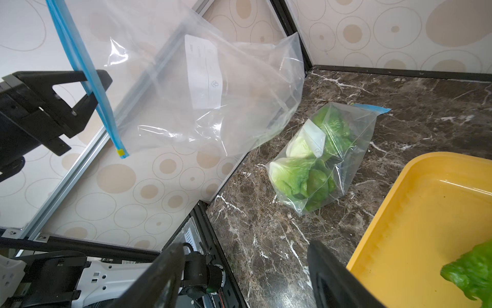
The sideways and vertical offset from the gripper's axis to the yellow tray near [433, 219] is 33.7 cm right and 15.1 cm down.
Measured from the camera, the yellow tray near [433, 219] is 30.9 cm away.
